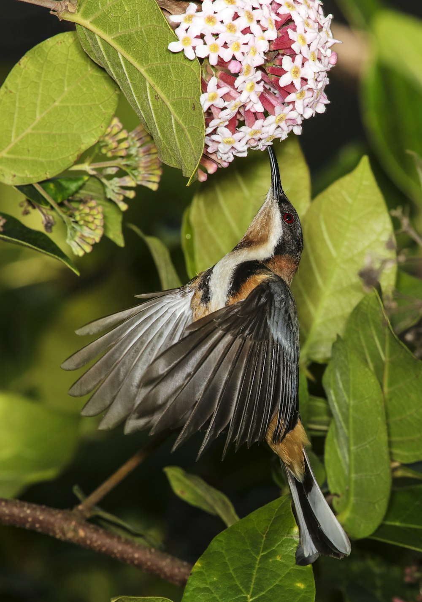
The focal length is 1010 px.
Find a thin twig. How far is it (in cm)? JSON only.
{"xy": [118, 477], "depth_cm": 29.1}
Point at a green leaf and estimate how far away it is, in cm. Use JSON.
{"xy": [339, 258], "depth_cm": 31.7}
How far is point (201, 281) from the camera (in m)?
0.32
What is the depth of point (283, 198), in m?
0.32
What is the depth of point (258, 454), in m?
0.38
